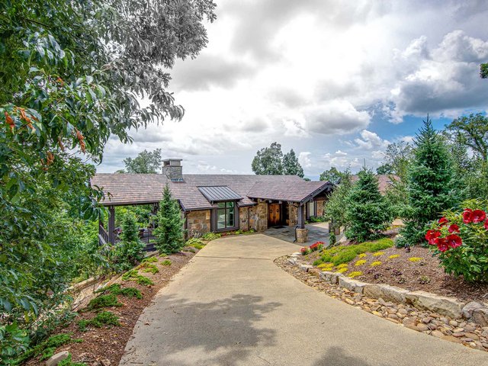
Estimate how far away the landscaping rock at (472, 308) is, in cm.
421.5
